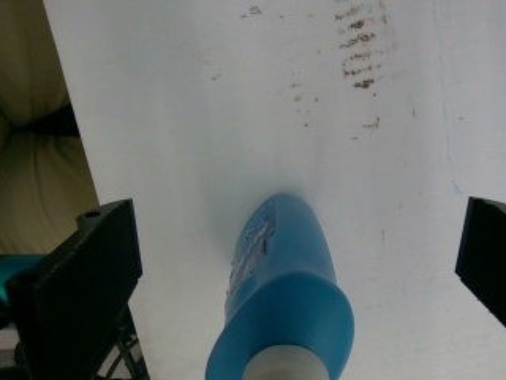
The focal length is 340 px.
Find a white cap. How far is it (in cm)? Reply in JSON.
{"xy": [285, 361], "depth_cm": 11.9}
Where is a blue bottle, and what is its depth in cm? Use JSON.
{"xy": [285, 339], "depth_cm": 13.0}
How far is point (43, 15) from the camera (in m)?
0.397
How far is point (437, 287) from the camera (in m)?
0.307
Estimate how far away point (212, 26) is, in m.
0.270
